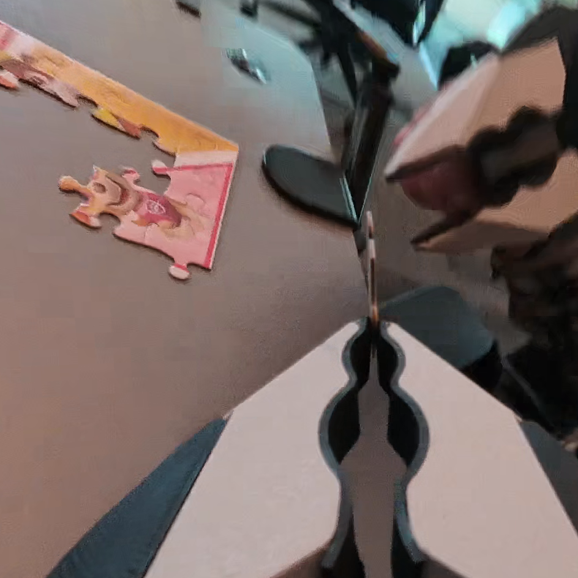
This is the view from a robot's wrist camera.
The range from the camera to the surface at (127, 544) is 7.1 centimetres.
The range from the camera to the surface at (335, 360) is 11.2 centimetres.
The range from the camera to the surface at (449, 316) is 51.3 centimetres.
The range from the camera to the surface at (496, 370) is 53.6 centimetres.
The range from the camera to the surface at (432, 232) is 17.4 centimetres.
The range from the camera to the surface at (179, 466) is 8.5 centimetres.
